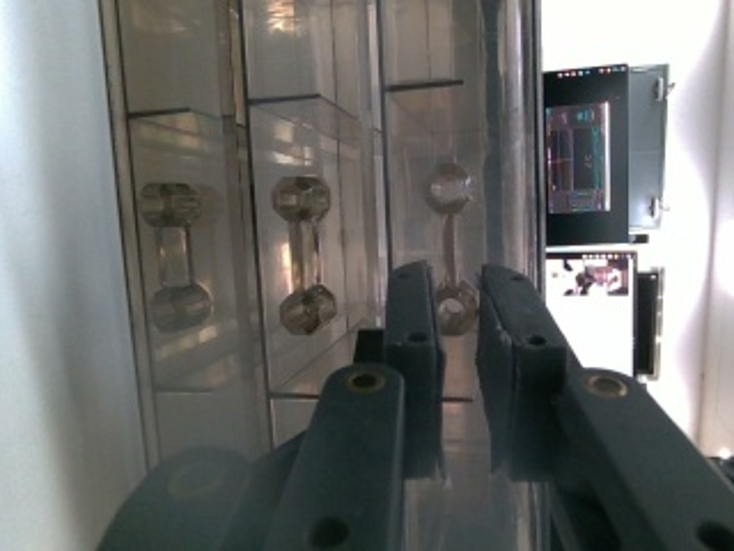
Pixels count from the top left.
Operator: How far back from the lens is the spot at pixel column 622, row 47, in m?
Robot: About 3.082 m.
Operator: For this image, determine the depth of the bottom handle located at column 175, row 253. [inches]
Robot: About 5.1 in.
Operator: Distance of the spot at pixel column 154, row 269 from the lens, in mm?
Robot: About 131 mm.
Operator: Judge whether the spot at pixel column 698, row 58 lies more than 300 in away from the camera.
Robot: Nope.
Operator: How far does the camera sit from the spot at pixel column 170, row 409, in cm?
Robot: About 13.5 cm.
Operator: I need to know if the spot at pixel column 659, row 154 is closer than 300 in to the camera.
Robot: Yep.
